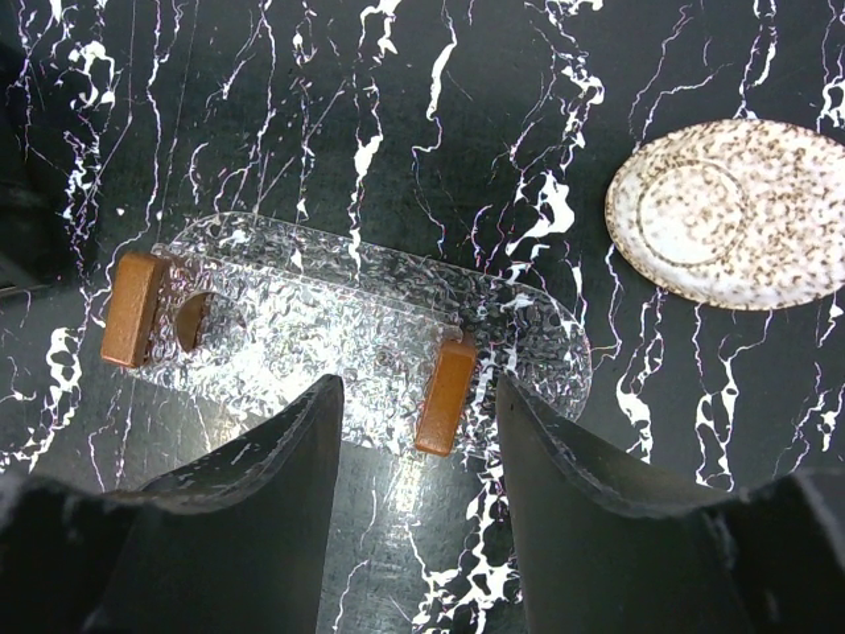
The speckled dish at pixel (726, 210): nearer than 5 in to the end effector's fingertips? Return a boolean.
false
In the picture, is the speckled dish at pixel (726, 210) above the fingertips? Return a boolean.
true
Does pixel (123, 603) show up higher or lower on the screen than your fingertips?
lower
